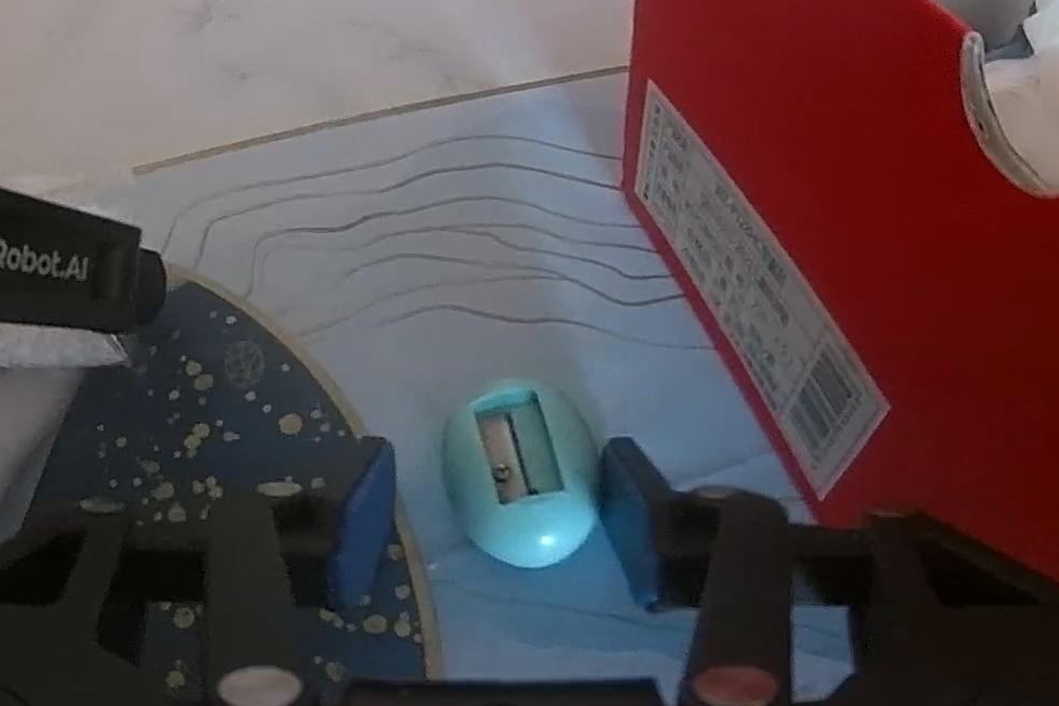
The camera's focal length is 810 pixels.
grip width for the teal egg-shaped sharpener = 2.8 centimetres.
